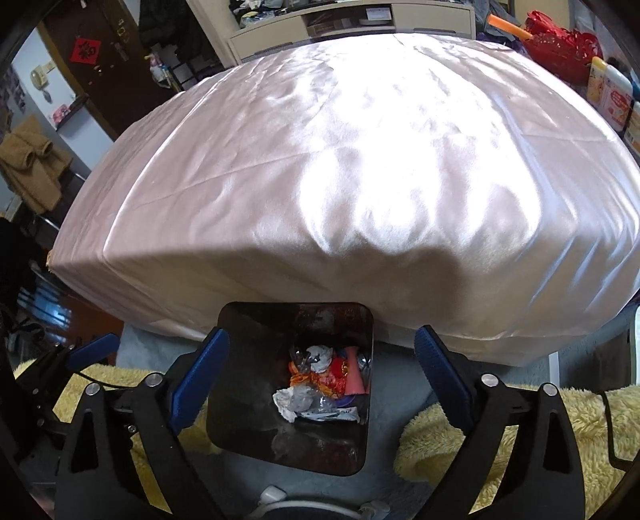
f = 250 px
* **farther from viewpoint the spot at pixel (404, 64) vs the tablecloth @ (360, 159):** spot at pixel (404, 64)
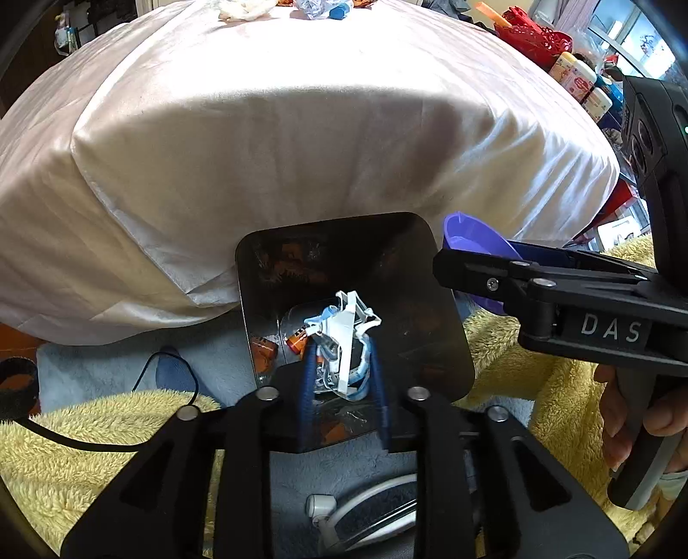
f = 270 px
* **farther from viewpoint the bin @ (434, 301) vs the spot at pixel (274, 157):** bin @ (434, 301)
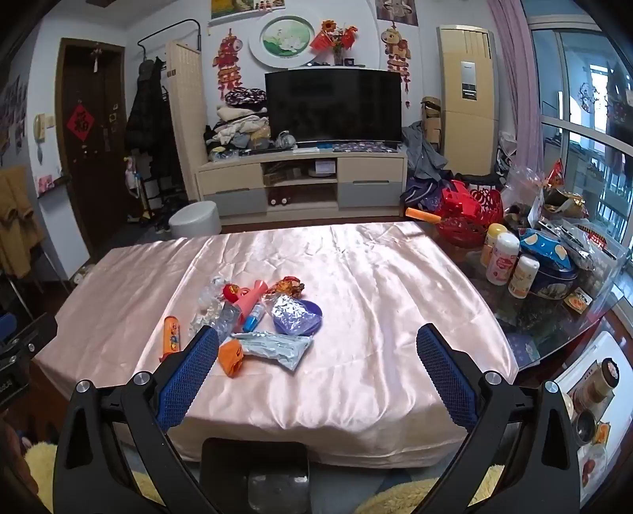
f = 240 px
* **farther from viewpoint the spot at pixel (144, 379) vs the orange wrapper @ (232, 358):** orange wrapper @ (232, 358)
